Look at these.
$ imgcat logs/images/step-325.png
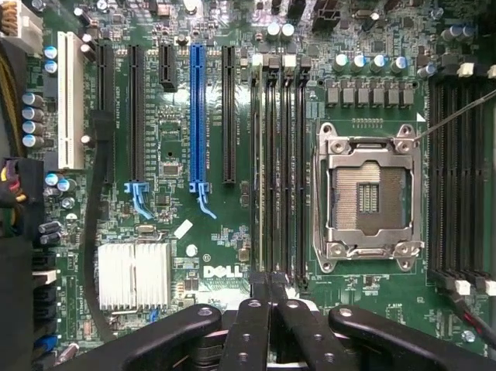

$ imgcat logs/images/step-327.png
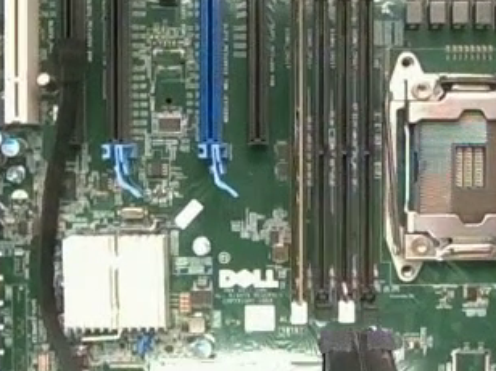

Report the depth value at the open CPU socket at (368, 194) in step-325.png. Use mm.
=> 211 mm
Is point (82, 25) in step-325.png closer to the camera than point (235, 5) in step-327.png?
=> Yes
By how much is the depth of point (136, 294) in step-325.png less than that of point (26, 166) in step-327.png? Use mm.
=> 97 mm
